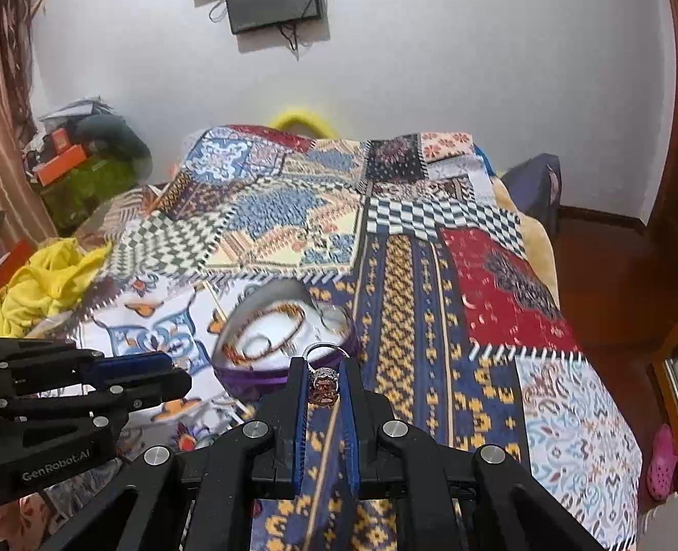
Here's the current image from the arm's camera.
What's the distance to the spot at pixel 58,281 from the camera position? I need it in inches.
The camera is 19.0 in from the spot at pixel 58,281.
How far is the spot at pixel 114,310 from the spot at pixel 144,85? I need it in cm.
Roughly 162.5 cm in a straight line.
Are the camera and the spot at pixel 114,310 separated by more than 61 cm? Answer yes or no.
no
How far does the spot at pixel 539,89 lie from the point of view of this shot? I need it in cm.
Estimated at 103.9 cm.
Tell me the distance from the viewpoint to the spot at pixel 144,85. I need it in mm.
Depth: 1218 mm.
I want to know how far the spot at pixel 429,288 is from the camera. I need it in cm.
Looks like 26.4 cm.
